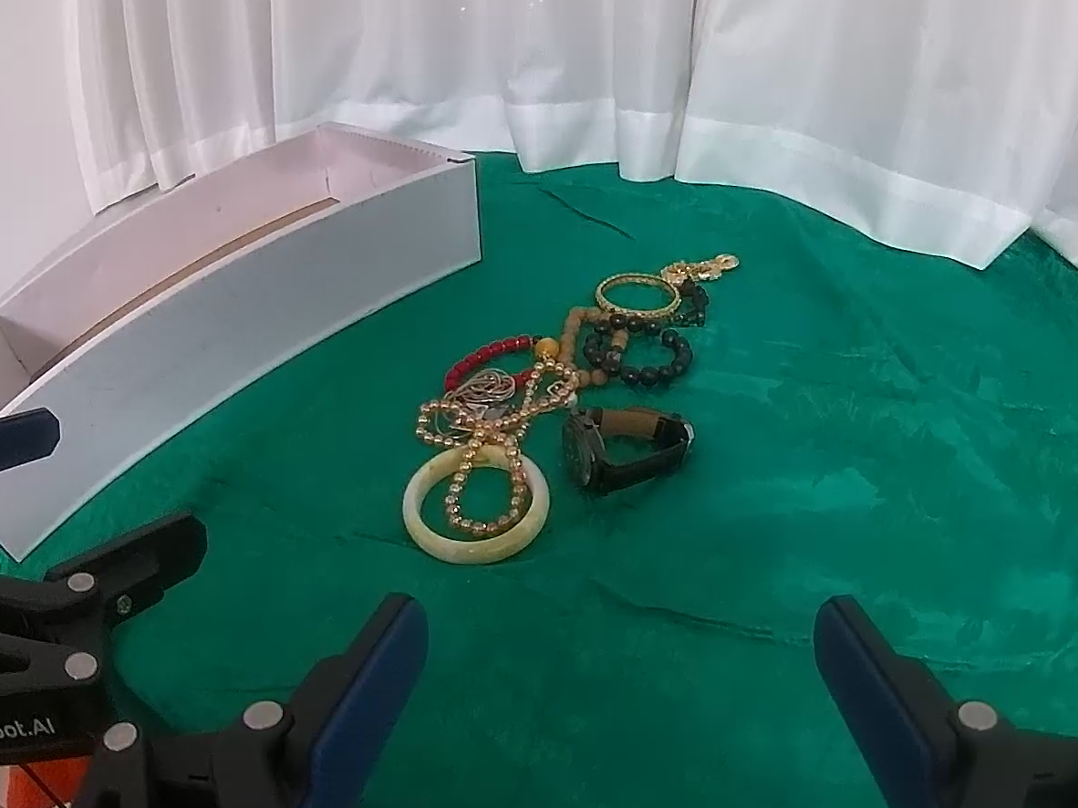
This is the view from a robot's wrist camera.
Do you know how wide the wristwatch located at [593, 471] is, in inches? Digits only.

2.7

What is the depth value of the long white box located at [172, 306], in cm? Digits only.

27.6

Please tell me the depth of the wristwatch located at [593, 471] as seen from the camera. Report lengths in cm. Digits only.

29.2

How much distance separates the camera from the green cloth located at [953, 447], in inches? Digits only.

13.4

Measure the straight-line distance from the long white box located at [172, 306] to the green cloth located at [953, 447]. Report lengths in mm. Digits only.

538

